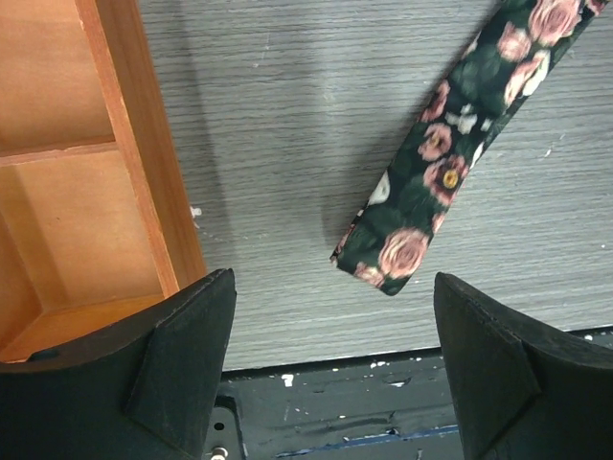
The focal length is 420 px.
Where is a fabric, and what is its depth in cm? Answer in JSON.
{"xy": [533, 29], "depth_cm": 19.1}
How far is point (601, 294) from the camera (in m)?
0.259
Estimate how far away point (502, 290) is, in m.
0.249
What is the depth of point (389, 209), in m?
0.206
